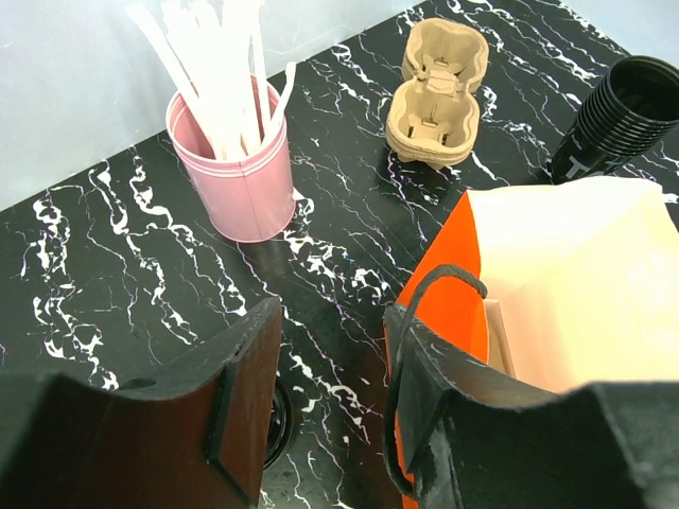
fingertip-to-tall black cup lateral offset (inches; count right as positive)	11.3
